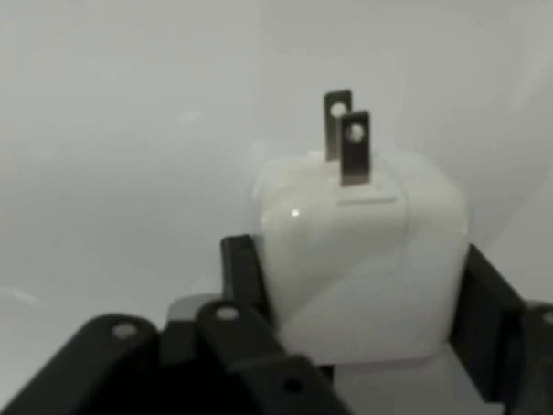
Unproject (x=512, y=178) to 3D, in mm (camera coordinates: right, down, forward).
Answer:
(66, -8, 193)

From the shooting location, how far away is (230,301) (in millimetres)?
129

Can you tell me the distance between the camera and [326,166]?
15.1 centimetres

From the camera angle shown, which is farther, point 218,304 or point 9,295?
point 9,295

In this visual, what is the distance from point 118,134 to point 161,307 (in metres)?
0.05

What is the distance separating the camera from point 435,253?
0.15 metres

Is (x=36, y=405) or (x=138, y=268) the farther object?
(x=138, y=268)

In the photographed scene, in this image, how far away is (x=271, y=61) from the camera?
0.17m

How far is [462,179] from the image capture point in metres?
0.19

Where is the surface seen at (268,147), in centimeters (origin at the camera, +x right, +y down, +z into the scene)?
(-0.2, -1.6, 17.9)

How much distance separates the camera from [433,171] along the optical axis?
151mm

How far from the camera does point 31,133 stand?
0.551 ft

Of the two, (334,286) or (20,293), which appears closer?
(334,286)

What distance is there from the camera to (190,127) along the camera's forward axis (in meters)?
0.17

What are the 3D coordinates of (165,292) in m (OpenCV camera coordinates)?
(-0.031, 0.023, 0.183)

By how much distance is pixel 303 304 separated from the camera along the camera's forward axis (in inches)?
5.93

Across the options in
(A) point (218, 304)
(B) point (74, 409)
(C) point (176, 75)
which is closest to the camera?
(B) point (74, 409)

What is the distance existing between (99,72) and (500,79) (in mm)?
107

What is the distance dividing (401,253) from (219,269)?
57 millimetres

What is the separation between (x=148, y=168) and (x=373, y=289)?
6.7cm

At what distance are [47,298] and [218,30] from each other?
0.277 ft

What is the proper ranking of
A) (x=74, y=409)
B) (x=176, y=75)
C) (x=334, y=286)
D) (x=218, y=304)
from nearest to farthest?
(x=74, y=409) < (x=218, y=304) < (x=334, y=286) < (x=176, y=75)
